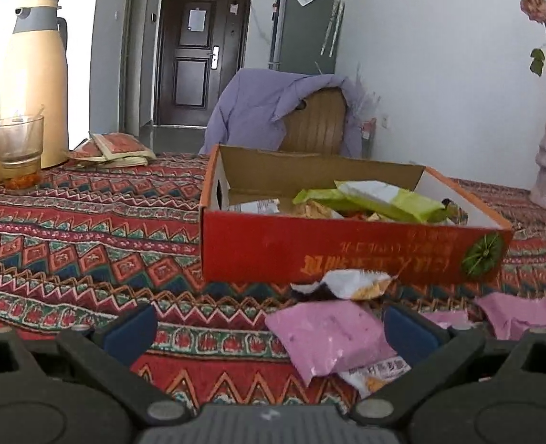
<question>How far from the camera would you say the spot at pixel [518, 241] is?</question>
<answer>Roughly 0.48 metres.</answer>
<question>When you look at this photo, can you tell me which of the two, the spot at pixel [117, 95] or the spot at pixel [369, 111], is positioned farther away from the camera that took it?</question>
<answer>The spot at pixel [117, 95].</answer>
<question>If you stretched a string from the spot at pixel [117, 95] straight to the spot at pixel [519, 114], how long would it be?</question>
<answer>Roughly 3.28 metres.</answer>
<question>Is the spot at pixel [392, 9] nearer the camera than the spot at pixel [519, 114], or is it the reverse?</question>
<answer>The spot at pixel [519, 114].</answer>
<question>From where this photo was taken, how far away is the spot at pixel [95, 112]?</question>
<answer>Roughly 2.59 metres.</answer>
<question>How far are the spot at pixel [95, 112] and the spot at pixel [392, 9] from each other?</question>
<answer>Roughly 2.35 metres.</answer>
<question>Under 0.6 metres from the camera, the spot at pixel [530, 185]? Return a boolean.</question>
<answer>False</answer>
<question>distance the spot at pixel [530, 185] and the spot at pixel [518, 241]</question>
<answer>Roughly 0.59 metres.</answer>
